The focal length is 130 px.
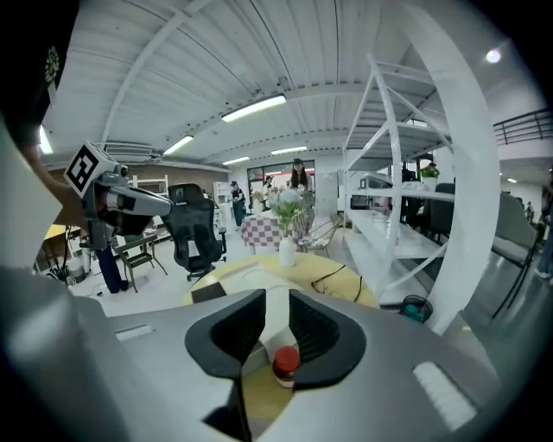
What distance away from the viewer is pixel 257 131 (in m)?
3.279

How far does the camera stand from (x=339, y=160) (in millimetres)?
4632

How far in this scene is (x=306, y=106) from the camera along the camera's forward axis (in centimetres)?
219.9

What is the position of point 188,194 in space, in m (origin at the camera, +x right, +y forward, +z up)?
(-0.762, 0.993, 0.269)

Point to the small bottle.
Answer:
[285,362]

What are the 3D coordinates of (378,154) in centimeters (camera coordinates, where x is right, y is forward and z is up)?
(111.0, 110.6, 77.1)

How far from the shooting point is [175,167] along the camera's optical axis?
156.26 inches

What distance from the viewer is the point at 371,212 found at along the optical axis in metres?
2.086

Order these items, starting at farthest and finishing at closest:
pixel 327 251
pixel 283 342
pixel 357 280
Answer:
pixel 327 251 > pixel 357 280 > pixel 283 342

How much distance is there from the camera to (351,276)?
41.0cm

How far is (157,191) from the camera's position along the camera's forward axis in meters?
3.433

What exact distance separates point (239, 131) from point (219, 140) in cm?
81.3

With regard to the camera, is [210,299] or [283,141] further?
[283,141]

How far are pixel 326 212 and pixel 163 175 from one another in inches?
252.59

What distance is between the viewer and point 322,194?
17.042 ft

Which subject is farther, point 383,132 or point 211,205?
point 211,205

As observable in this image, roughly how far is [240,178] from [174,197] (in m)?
4.464

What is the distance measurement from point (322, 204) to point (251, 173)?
125.81 inches
